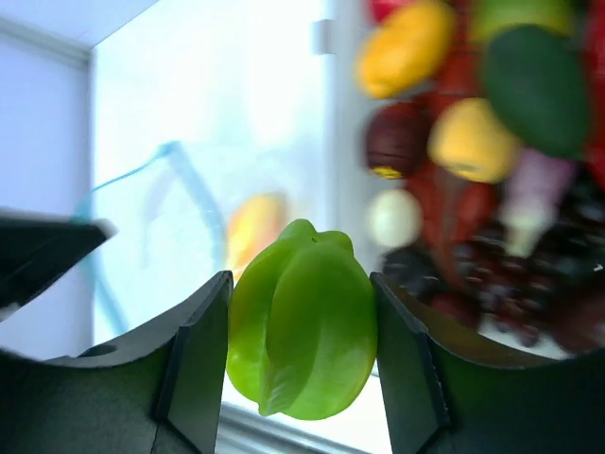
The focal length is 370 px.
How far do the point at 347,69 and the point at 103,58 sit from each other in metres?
0.695

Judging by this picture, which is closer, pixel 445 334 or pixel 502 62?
pixel 445 334

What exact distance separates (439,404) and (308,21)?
1.688 feet

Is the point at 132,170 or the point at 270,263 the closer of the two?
the point at 270,263

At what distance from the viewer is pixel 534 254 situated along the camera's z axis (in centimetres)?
28.5

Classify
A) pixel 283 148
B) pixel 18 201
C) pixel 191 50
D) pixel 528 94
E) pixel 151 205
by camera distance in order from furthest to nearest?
1. pixel 18 201
2. pixel 151 205
3. pixel 191 50
4. pixel 283 148
5. pixel 528 94

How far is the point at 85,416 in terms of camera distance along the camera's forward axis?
2.06 inches

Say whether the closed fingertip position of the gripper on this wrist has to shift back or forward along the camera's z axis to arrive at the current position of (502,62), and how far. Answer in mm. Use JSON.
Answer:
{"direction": "forward", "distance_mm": 91}

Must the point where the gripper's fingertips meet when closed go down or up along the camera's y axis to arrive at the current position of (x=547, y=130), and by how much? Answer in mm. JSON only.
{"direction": "up", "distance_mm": 82}

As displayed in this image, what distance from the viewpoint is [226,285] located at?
12.7cm

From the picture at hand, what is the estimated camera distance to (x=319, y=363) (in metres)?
0.118

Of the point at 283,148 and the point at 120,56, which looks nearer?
the point at 283,148

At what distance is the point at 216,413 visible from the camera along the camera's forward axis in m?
0.112

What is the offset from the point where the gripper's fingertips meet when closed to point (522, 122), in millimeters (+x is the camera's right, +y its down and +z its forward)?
(142, -90, 89)

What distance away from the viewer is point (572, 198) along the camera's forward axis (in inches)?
10.48

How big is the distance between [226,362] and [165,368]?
0.056m

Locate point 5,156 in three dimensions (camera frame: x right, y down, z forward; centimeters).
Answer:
(-59.3, -14.7, 72.0)

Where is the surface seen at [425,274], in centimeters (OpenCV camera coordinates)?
(11.0, 4.0, 34.1)

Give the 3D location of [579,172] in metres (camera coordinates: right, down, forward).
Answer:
(0.193, -0.041, 0.258)

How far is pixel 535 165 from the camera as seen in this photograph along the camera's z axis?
0.857ft

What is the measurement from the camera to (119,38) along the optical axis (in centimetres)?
76.0

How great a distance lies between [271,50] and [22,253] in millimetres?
402

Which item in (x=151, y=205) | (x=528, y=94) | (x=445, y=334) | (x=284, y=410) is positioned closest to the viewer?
(x=445, y=334)

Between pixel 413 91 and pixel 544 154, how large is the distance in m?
0.140

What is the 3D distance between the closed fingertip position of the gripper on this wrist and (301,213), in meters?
0.337

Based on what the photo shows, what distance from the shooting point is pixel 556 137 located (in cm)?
22.7
